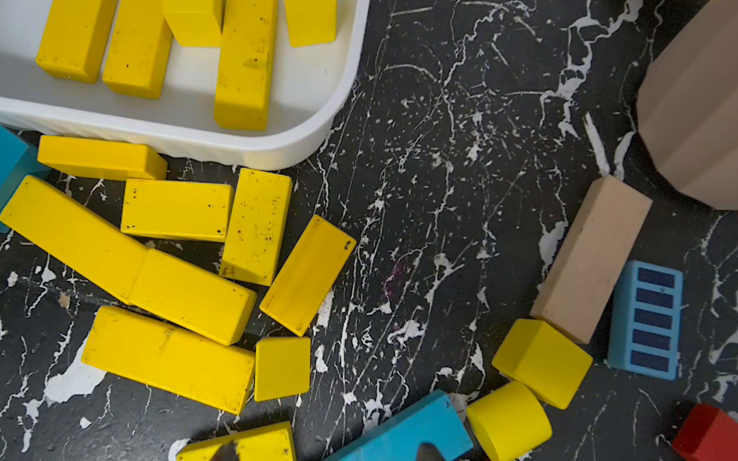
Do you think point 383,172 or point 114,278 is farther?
point 383,172

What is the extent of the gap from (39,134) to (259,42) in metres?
0.15

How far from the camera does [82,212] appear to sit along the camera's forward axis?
0.21m

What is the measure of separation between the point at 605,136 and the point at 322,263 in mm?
196

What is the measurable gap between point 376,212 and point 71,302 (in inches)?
7.36

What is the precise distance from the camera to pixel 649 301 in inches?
9.28

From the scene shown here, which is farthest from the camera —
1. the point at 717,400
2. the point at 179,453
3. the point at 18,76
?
the point at 717,400

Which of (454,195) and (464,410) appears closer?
(464,410)

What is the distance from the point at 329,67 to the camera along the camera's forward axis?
0.25 metres

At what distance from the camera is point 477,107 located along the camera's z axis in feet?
0.85

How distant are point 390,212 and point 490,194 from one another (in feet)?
0.21

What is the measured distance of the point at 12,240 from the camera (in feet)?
0.70

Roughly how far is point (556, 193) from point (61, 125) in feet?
0.93

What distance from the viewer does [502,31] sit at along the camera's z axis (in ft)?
0.89

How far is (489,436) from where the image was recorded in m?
0.20

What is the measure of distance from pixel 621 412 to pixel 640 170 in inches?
5.42

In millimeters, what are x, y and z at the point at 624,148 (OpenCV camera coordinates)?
(159, -48, 267)

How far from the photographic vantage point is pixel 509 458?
0.20 m

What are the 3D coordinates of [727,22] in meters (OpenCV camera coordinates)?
(0.164, -0.089, 0.202)

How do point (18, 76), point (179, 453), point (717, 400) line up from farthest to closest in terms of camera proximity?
point (717, 400) > point (18, 76) > point (179, 453)

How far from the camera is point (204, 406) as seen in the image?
211 millimetres

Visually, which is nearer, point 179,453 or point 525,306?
point 179,453

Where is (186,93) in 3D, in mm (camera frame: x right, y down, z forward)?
(-115, -79, 236)
